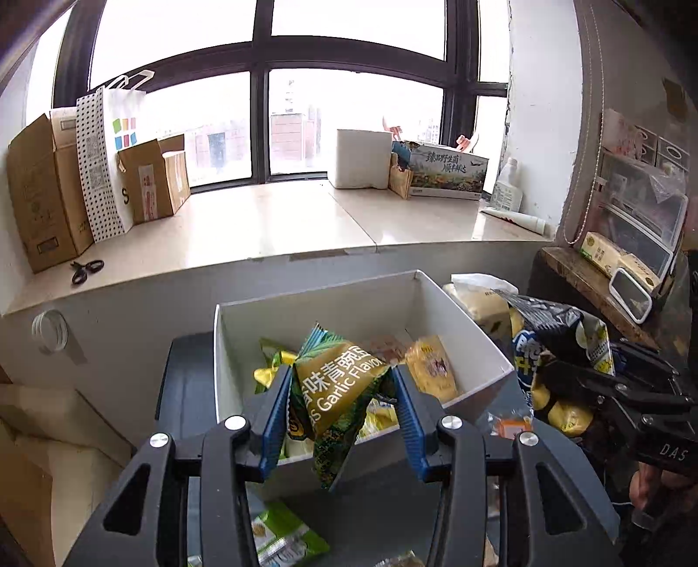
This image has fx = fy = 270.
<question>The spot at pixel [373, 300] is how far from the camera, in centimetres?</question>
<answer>38.1</answer>
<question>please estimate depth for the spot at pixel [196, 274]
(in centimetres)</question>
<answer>36.4</answer>
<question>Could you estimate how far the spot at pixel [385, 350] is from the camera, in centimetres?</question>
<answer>38.7</answer>
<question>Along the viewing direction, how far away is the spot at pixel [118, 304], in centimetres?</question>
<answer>33.8</answer>
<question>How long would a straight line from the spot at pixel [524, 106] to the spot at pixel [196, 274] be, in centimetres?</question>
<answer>95.2</answer>
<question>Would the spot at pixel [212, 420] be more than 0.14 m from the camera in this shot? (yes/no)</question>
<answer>yes</answer>
